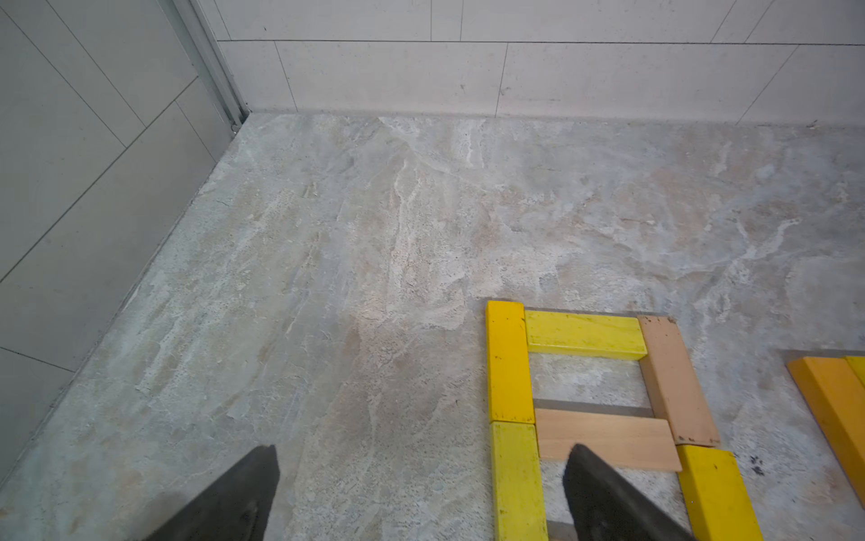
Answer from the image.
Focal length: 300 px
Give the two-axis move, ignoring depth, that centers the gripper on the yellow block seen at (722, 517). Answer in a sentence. The gripper is lined up with the yellow block seen at (722, 517) once it moves 0.179 m to the right and 0.108 m down.
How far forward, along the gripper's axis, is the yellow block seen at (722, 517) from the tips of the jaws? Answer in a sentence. The approach depth from the fingertips to the yellow block seen at (722, 517) is about 0.038 m.
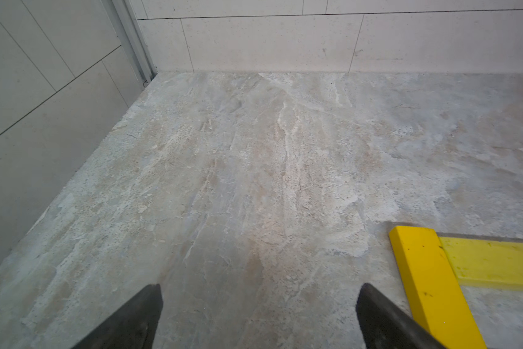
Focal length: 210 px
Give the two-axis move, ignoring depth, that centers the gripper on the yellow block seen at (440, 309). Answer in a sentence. The gripper is lined up with the yellow block seen at (440, 309) once it moves 0.117 m to the right and 0.045 m down.
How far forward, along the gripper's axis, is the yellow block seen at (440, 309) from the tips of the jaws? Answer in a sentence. The approach depth from the fingertips to the yellow block seen at (440, 309) is about 0.018 m.
